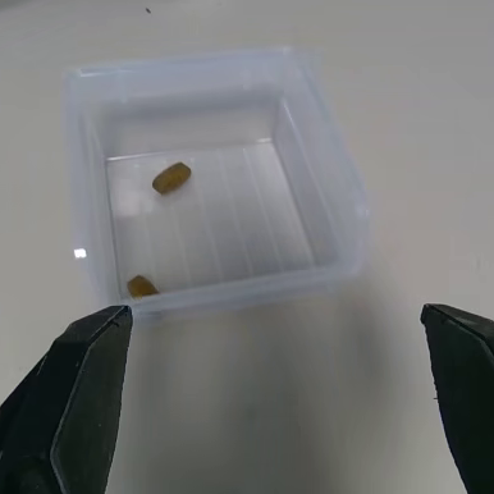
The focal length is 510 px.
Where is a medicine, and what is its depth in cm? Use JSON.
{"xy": [170, 178], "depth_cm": 21.1}
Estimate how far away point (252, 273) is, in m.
0.198
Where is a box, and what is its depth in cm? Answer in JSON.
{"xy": [341, 179], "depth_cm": 21.4}
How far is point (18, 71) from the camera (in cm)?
26.0
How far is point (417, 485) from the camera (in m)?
0.161
